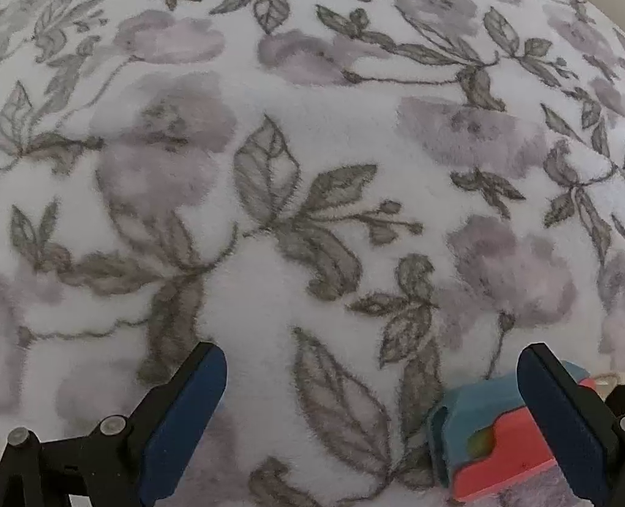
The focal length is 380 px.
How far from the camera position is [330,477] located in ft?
0.38

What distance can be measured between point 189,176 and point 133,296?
0.168 ft

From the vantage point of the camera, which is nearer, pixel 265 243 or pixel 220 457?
pixel 220 457

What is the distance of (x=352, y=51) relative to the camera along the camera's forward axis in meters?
0.17

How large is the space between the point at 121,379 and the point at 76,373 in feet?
0.07

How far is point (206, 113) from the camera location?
0.475 feet

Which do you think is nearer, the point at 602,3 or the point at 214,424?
the point at 214,424

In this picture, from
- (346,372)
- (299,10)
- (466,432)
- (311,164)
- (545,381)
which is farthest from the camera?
(299,10)

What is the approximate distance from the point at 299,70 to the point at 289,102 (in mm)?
31

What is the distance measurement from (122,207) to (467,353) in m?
0.15

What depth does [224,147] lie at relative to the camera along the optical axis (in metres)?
0.14

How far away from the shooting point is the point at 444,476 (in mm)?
110

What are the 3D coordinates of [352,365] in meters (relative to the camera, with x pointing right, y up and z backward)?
(0.014, -0.040, -0.129)

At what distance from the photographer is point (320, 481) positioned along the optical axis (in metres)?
0.12

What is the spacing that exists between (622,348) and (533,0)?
0.885 ft

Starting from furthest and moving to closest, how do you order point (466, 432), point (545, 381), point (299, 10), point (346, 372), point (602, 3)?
point (602, 3), point (299, 10), point (346, 372), point (466, 432), point (545, 381)

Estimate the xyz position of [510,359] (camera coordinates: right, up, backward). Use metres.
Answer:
(0.079, -0.044, -0.134)

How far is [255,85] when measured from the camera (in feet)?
0.48

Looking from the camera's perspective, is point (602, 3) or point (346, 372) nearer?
point (346, 372)

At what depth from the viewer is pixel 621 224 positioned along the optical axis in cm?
15.6

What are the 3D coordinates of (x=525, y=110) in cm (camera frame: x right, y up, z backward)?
(11.5, 8.0, -17.2)

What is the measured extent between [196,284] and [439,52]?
0.17 meters

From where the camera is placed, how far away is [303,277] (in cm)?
13.7
